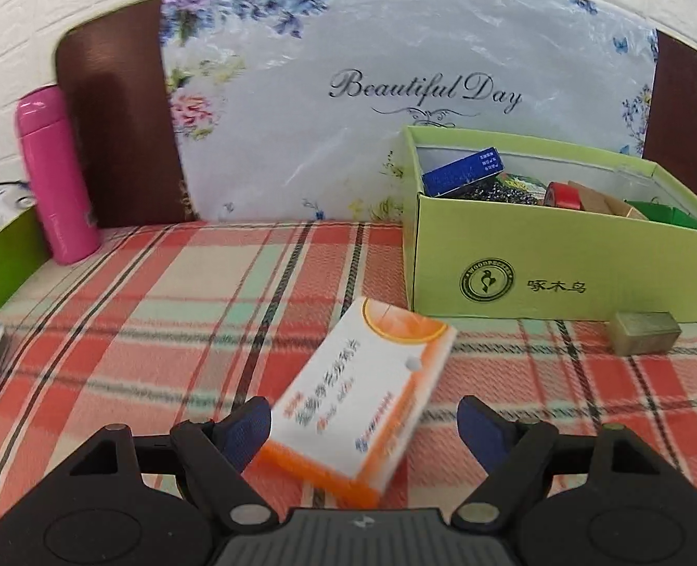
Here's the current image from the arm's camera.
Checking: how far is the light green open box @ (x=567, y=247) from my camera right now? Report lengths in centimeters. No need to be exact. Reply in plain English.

The camera is separated from the light green open box @ (x=567, y=247) by 21cm.

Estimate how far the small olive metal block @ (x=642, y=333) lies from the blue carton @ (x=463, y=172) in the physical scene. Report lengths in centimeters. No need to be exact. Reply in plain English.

The distance separating the blue carton @ (x=463, y=172) and the small olive metal block @ (x=642, y=333) is roughly 17cm.

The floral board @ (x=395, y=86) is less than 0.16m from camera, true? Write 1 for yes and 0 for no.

0

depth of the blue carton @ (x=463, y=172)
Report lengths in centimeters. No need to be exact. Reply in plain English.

The depth of the blue carton @ (x=463, y=172) is 24cm.

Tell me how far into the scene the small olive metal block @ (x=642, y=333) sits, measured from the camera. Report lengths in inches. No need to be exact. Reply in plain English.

The range from the camera to the small olive metal block @ (x=642, y=333) is 8in.

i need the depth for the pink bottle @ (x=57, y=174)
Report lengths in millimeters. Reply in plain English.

From the viewpoint of this photo, the pink bottle @ (x=57, y=174) is 305mm away.

